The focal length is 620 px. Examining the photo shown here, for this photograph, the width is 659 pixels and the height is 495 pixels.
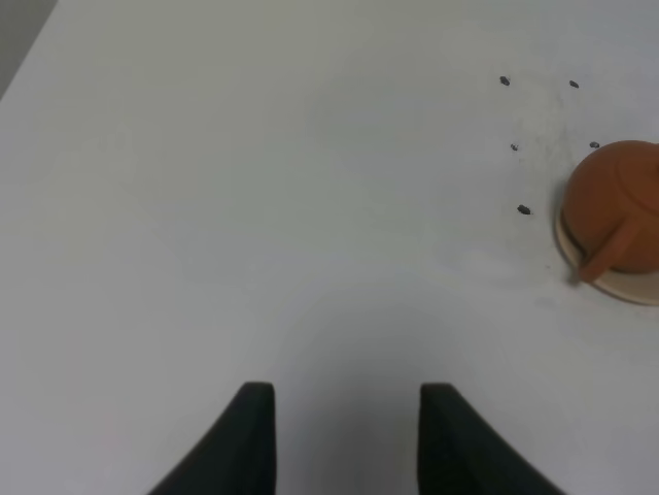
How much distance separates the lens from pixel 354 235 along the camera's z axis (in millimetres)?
453

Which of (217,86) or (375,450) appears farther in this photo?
(217,86)

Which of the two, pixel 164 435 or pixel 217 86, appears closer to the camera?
pixel 164 435

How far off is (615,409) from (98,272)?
0.338 m

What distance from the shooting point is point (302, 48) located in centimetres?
58.4

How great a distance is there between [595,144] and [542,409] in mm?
241

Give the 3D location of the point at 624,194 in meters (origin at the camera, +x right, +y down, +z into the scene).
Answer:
(0.184, -0.031, 0.394)

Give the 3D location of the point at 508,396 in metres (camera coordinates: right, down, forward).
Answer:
(0.108, 0.092, 0.380)

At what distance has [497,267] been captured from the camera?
1.443 feet

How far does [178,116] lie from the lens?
51.8cm

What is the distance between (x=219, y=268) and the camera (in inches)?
16.87

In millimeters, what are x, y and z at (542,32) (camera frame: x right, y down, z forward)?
(207, -204, 613)

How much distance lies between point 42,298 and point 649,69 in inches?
21.39

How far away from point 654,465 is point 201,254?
12.05 inches

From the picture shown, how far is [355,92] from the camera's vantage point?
549 mm

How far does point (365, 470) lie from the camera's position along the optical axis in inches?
13.76

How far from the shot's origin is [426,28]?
613 millimetres

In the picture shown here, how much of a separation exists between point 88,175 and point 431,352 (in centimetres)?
28.4

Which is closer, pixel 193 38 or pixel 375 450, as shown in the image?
pixel 375 450

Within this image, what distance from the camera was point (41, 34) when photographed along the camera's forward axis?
1.930ft

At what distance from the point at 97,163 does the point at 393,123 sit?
0.783 ft
